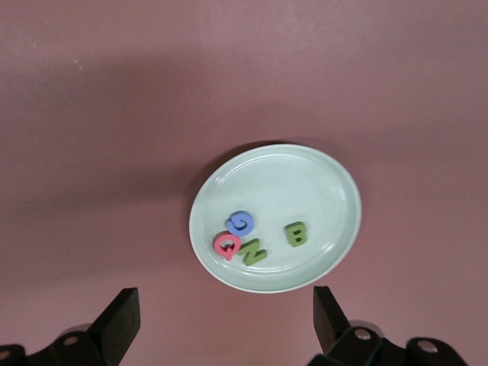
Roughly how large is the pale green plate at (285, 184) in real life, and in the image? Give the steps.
True span ~ 19.8 cm
Opposite edges: (190, 218), (360, 218)
Span in the image = 360 - 190 = 170 px
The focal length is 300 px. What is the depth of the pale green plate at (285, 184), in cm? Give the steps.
Distance = focal length * true span / span in the image = 300 * 19.8 / 170 = 34.9 cm
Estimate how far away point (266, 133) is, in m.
0.320
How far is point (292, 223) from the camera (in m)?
0.365
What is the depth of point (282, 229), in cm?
36.8
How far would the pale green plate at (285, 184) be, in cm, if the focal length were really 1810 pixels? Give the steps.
Distance = focal length * true span / span in the image = 1810 * 19.8 / 170 = 210.8 cm
